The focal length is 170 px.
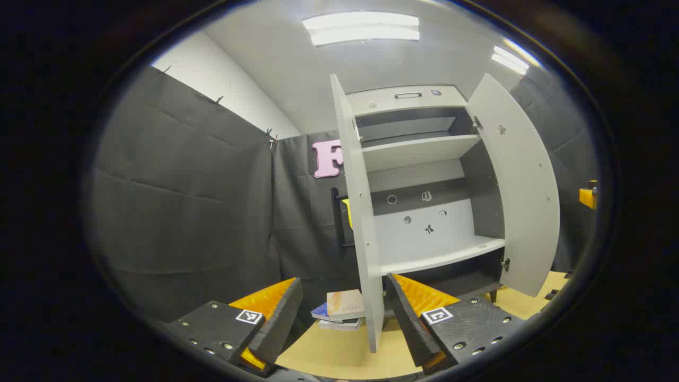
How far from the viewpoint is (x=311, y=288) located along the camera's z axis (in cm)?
92.6

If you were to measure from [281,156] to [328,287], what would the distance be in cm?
110.8

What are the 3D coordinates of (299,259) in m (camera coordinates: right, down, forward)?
(-0.256, 0.489, 0.992)

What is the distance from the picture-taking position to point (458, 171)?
2.222ft

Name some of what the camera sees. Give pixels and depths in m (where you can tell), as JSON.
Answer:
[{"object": "wooden table", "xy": [329, 355]}, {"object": "white shoe cabinet", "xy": [424, 154], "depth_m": 0.627}]

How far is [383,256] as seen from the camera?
0.702 meters

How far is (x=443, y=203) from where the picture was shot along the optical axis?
673mm

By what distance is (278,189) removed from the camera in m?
1.154

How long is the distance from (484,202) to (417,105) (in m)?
0.523

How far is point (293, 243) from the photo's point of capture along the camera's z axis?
40.38 inches

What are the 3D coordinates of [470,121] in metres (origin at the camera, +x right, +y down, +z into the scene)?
(0.535, -0.330, 0.474)

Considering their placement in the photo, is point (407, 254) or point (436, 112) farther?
point (407, 254)

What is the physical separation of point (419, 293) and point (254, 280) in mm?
1031

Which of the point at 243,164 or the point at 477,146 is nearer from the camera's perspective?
the point at 477,146

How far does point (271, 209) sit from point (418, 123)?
1.087 m

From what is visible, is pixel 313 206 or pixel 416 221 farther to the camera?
pixel 313 206

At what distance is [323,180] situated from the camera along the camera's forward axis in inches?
43.91

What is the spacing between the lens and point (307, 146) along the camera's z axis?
3.972 ft
